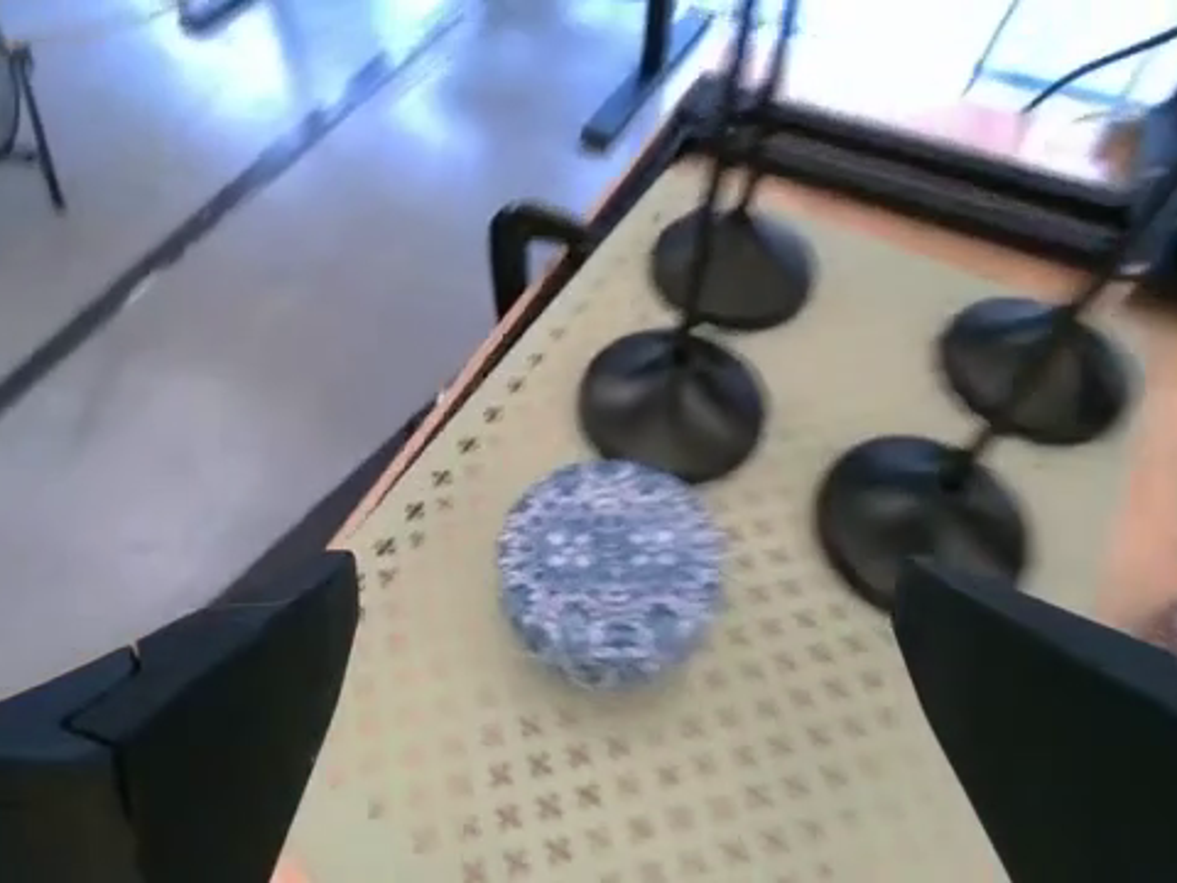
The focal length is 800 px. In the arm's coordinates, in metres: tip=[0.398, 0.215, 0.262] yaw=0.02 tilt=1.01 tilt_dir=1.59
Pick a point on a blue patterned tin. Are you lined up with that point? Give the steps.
Blue patterned tin: at (609, 570)
Spot straight below the gripper: (590, 823)
Gap right in the image: about 0.005 m
Gap up in the image: about 0.055 m
Image right, in the arm's axes = (cos(yaw), sin(yaw)) = (cos(0.02), sin(0.02)) = (1.000, 0.020)
Image up, in the arm's axes = (-sin(yaw), cos(yaw)) = (-0.020, 1.000)
Move = gap right * image right + gap up * image up = 0.005 * (1.000, 0.020) + 0.055 * (-0.020, 1.000) = (0.004, 0.055) m
Target = tip + move = (0.398, 0.215) + (0.004, 0.055) = (0.402, 0.270) m
Length of the move = sqrt(0.004^2 + 0.055^2) = 0.055 m
Lined up (within 0.02 m)? 0.055 >= 0.02, so no
